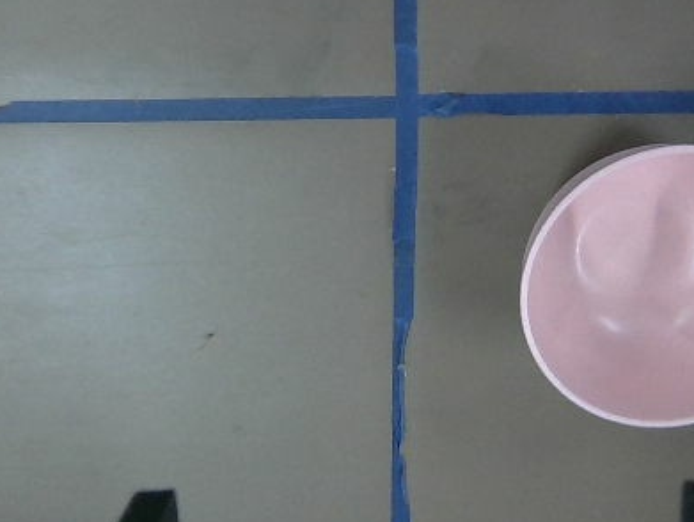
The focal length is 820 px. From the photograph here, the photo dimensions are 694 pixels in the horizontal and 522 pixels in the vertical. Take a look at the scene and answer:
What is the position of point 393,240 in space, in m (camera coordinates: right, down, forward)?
(0.021, -0.009, 0.376)

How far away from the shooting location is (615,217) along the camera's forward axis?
0.37m

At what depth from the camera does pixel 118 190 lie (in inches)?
14.56

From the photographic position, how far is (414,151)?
0.36 meters

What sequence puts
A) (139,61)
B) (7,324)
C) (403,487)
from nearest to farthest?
(139,61) < (7,324) < (403,487)

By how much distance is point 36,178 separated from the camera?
0.37 m

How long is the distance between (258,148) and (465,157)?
0.301 ft

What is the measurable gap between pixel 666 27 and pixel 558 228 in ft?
0.32

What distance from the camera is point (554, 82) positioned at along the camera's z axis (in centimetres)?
34.9

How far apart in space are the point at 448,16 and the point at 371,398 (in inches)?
7.21

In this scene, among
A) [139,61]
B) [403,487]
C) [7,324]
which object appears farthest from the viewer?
[403,487]

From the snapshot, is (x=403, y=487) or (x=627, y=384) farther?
(x=403, y=487)

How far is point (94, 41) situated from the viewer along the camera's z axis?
0.35 metres

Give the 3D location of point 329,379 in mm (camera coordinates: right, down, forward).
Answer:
(-8, 57, 401)

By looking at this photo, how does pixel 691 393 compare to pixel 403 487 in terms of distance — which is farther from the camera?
pixel 403 487

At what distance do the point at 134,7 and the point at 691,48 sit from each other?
9.29 inches

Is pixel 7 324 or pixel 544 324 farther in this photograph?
pixel 7 324

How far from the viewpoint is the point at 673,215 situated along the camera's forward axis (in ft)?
1.20

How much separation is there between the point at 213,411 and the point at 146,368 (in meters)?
0.04

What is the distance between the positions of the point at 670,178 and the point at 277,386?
0.671 ft

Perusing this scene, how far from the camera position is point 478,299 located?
1.265ft

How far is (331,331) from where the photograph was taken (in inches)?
15.43

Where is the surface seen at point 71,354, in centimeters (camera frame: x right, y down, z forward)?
(-13.1, 4.4, 39.9)
